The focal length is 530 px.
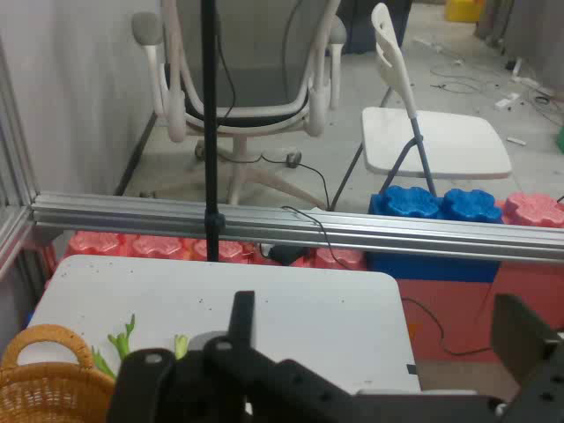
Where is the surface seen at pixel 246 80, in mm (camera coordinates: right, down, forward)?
(-106, -381, 1559)

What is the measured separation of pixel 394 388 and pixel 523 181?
7.421ft

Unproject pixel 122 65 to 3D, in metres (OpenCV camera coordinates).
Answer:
(-0.630, -0.571, 2.107)

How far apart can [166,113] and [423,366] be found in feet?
3.342

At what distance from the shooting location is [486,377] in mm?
1393

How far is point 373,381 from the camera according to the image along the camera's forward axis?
2.445ft

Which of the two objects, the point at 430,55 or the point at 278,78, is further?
the point at 430,55

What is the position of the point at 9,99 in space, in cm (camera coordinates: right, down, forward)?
(-44.1, -18.1, 86.9)

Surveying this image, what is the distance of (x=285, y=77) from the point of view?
1570mm

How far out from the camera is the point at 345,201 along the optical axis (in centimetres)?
243.9

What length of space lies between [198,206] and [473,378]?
33.84 inches

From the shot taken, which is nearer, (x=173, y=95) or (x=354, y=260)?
(x=354, y=260)

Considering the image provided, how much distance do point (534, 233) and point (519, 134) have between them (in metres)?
2.235

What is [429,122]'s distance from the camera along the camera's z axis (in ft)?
5.478

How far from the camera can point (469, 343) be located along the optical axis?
4.627 feet

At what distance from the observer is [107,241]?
1257 millimetres

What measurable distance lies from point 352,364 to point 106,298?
1.283ft

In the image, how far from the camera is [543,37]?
3.704 m

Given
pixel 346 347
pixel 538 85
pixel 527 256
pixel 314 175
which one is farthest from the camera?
pixel 538 85

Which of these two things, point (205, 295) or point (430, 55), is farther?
point (430, 55)

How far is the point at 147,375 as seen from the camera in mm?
112

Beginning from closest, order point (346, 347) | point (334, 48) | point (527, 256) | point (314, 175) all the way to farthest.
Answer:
point (346, 347) < point (527, 256) < point (334, 48) < point (314, 175)

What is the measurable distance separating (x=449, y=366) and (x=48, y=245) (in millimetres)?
1030
